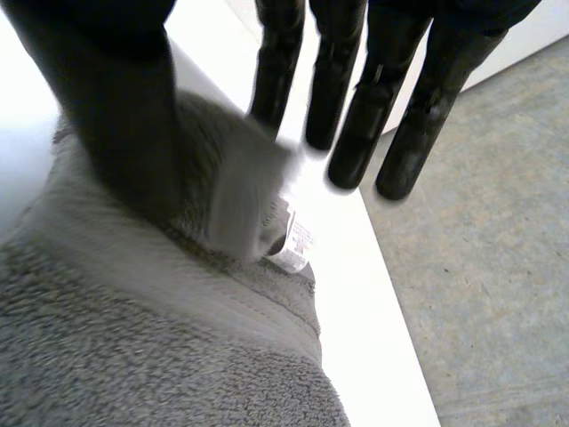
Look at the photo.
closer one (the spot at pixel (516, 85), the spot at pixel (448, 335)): The spot at pixel (448, 335)
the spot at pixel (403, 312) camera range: 63 cm
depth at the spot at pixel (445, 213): 67 cm
